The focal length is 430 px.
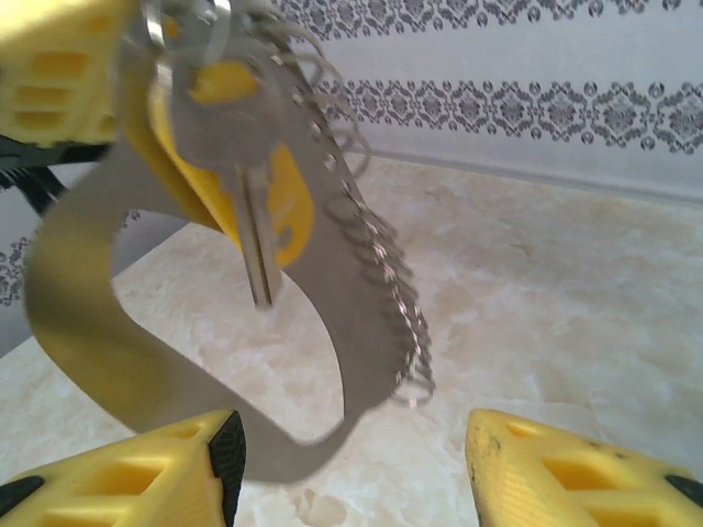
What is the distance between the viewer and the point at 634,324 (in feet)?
1.14

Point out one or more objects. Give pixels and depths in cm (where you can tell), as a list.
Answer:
- key (250, 220): 8.7 cm
- silvery chain (385, 276)
- keyring (66, 318)

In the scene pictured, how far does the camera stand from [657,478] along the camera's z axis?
0.205ft

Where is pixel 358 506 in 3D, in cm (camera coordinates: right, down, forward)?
(0.5, 16.9, 30.4)

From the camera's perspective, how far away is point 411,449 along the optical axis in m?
0.32

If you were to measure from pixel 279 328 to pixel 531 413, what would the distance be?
260mm

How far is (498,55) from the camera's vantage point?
494 mm

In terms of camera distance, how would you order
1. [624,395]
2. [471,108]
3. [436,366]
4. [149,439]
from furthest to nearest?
[471,108] → [436,366] → [624,395] → [149,439]

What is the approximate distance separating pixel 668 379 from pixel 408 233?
294 millimetres

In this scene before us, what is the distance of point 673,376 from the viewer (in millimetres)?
307

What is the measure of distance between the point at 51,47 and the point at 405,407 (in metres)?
0.33

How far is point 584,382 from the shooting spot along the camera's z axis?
1.057 feet

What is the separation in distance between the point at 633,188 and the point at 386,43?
0.36 meters

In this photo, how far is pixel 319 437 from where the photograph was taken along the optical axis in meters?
0.35

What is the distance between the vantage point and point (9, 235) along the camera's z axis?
58.9cm

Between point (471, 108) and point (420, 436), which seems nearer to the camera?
point (420, 436)

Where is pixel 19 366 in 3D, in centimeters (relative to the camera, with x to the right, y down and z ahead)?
(-43.2, 12.7, 55.5)
